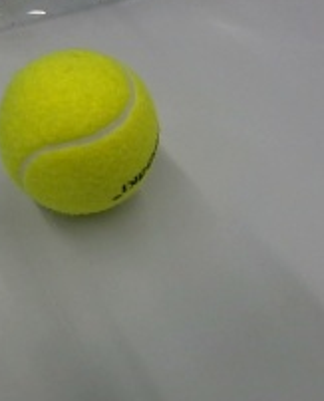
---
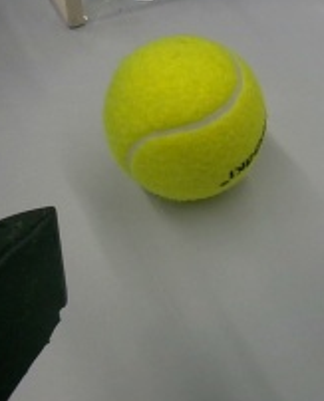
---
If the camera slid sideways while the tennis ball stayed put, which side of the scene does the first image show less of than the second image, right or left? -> left
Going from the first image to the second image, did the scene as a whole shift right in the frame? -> yes
